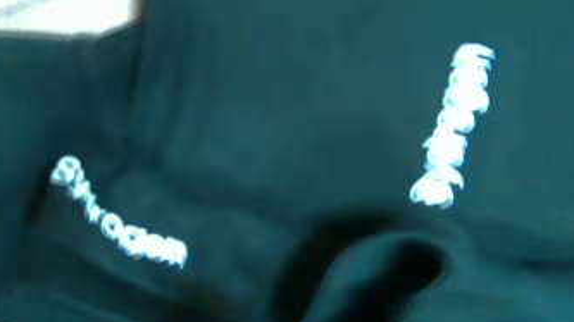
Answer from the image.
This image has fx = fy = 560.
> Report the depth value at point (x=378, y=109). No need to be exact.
22cm or so.
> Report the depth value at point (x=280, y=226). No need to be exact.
21cm or so.
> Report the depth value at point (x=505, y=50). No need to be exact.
23cm or so.
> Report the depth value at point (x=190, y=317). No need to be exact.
19cm or so.
